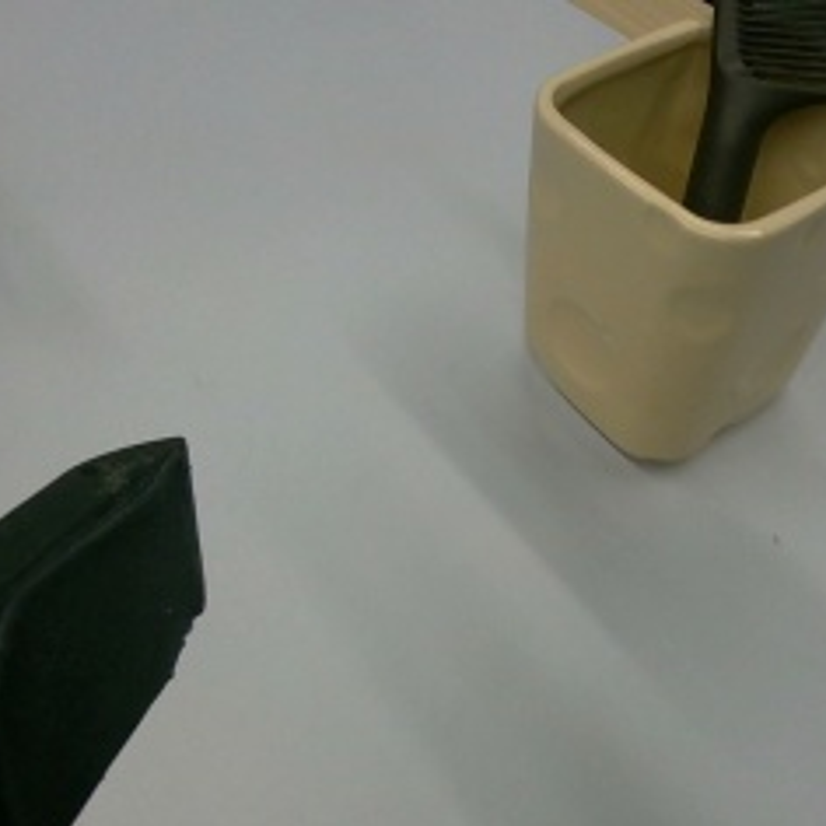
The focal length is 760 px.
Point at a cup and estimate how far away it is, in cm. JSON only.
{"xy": [677, 299], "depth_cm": 19.6}
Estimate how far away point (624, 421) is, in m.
0.251
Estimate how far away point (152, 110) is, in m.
0.385
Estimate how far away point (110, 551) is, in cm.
6.8
